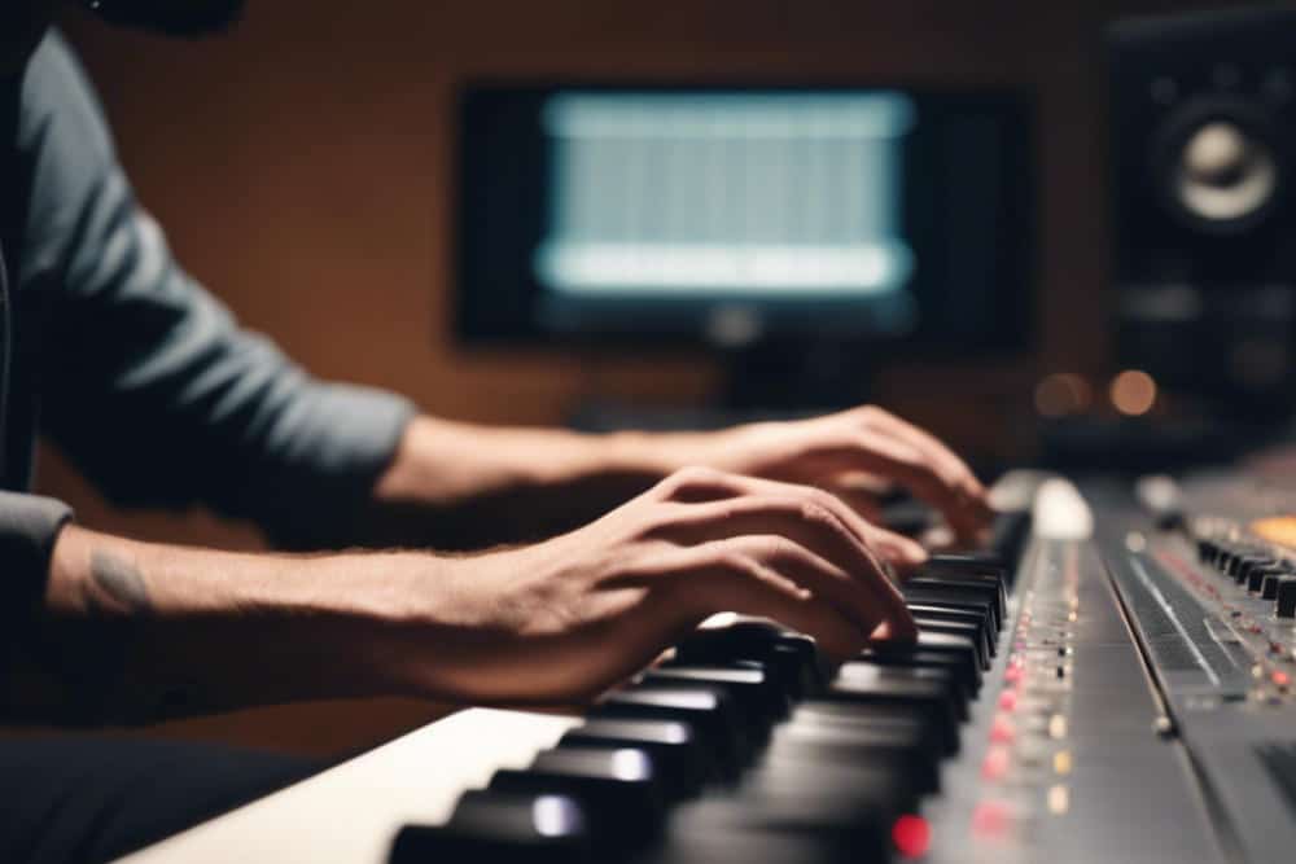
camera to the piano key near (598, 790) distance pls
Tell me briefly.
Looks like 0.78m.
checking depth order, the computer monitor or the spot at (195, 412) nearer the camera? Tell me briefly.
The closer one is the spot at (195, 412).
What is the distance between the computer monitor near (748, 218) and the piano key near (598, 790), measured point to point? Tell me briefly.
Around 1.72m.
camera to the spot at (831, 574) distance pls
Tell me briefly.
I'd say 0.95m.
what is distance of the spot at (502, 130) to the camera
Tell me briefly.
2.49m, roughly.
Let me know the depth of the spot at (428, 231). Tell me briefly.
I'd say 2.75m.
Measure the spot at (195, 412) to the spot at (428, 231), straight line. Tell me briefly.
That's roughly 1.29m.
